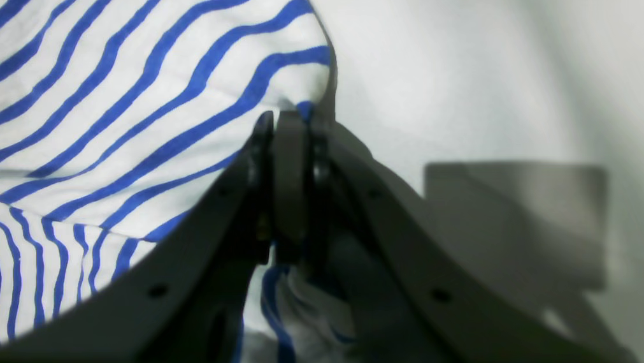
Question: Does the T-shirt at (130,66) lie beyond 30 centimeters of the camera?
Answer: No.

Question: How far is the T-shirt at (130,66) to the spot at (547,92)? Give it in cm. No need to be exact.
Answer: 16 centimeters.

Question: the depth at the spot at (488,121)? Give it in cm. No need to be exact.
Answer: 10 centimeters.

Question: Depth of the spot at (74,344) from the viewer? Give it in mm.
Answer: 45 millimeters.

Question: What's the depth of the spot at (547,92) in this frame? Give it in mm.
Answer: 98 millimeters.

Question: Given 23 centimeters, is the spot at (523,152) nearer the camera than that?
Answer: Yes.

